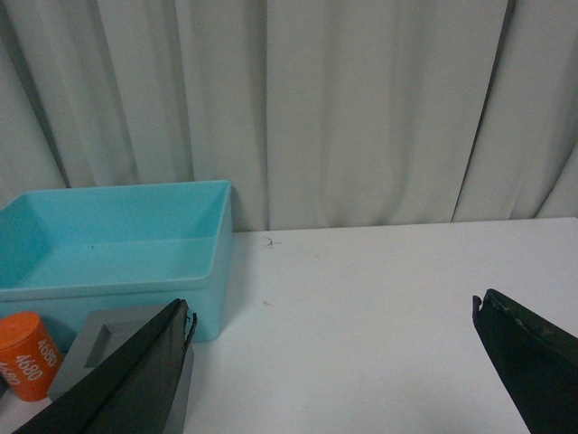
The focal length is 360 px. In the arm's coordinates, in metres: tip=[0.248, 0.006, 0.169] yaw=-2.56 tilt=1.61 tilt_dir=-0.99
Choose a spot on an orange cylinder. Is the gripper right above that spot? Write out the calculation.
Orange cylinder: pixel (27, 353)
Where the gripper would land: below the image
Gap right in the image: about -0.257 m
Gap up in the image: about 0.157 m
Image right, in the arm's axes = (cos(yaw), sin(yaw)) = (cos(-2.56), sin(-2.56)) = (-0.836, -0.549)
Image up, in the arm's axes = (-sin(yaw), cos(yaw)) = (0.549, -0.836)
Move = gap right * image right + gap up * image up = -0.257 * (-0.836, -0.549) + 0.157 * (0.549, -0.836) = (0.301, 0.010) m
Target = tip + move = (0.248, 0.006) + (0.301, 0.010) = (0.549, 0.016) m
Distance to move = sqrt(0.301^2 + 0.010^2) = 0.301 m
Lined up (within 0.02 m)? 0.301 >= 0.02, so no
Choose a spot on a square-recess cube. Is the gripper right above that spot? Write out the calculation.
Square-recess cube: pixel (109, 339)
Where the gripper would land: below the image
Gap right in the image: about -0.184 m
Gap up in the image: about 0.169 m
Image right, in the arm's axes = (cos(yaw), sin(yaw)) = (cos(-2.56), sin(-2.56)) = (-0.836, -0.549)
Image up, in the arm's axes = (-sin(yaw), cos(yaw)) = (0.549, -0.836)
Move = gap right * image right + gap up * image up = -0.184 * (-0.836, -0.549) + 0.169 * (0.549, -0.836) = (0.247, -0.040) m
Target = tip + move = (0.248, 0.006) + (0.247, -0.040) = (0.495, -0.034) m
Distance to move = sqrt(0.247^2 + (-0.040)^2) = 0.250 m
Lined up (within 0.02 m)? 0.250 >= 0.02, so no
